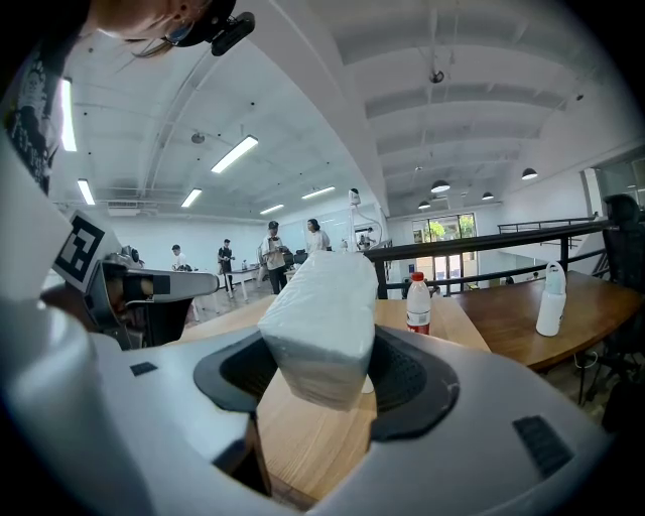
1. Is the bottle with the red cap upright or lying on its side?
Upright.
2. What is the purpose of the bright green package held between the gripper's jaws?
The package is white, not green; its purpose is not evident.
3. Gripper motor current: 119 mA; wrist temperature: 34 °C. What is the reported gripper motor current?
119 mA.
4. depth of the surface at (342, 177)
Round it.
about 5.4 m
5. Estimate the true distance between the surface at (366, 178) and the bottle seen at (417, 301). Round it.
about 2.5 m
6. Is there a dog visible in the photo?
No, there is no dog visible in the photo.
7. What's the range from the camera to the surface at (400, 132)? Round it.
about 2.9 m
8. Report the depth value at the bottle seen at (417, 301). Round it.
about 0.3 m
